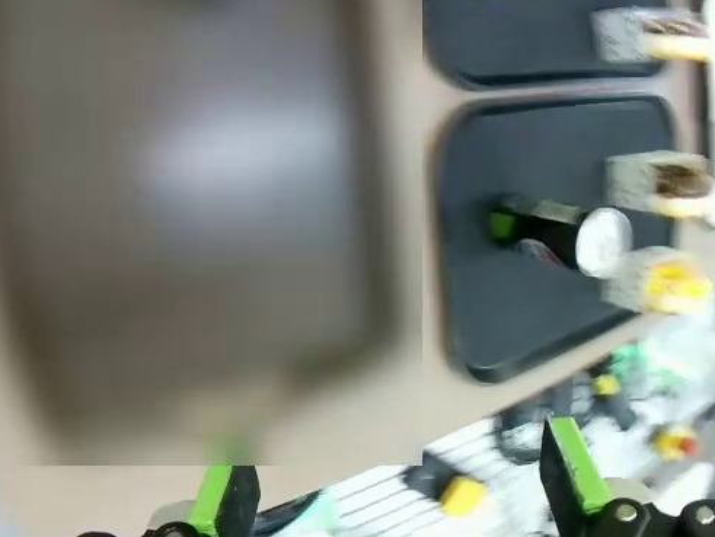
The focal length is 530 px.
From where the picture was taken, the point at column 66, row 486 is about 35.0 cm away.
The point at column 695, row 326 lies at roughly 88.6 cm from the camera.
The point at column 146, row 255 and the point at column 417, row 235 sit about 21.2 cm from each other.
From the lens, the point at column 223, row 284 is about 37.1 cm away.
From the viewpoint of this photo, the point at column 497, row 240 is 45.2 cm away.
